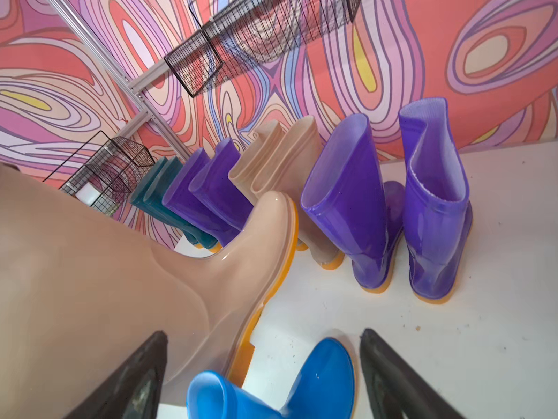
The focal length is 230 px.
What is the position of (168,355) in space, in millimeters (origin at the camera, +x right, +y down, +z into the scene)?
(-101, 124, 207)

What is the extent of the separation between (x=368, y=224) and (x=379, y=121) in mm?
371

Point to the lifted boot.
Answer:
(49, 272)

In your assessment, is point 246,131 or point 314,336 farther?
point 246,131

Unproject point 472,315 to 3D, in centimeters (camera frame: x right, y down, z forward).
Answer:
(29.2, 15.0, 37.6)

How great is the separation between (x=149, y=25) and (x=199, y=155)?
405 millimetres

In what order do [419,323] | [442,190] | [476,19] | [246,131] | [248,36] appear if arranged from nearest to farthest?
[442,190], [419,323], [476,19], [248,36], [246,131]

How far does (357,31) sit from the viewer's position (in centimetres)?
49.5

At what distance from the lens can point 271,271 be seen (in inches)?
10.77

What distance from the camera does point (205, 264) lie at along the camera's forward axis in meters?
0.254

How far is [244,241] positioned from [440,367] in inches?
13.24

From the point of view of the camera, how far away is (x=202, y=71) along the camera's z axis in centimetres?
68.2

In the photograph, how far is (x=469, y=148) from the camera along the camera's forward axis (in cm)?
56.9

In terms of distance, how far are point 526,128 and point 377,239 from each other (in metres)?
0.421

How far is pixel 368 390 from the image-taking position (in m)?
0.093

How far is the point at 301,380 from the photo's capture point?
372 mm

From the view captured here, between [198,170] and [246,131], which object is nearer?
[198,170]

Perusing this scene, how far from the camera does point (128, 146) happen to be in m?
0.793
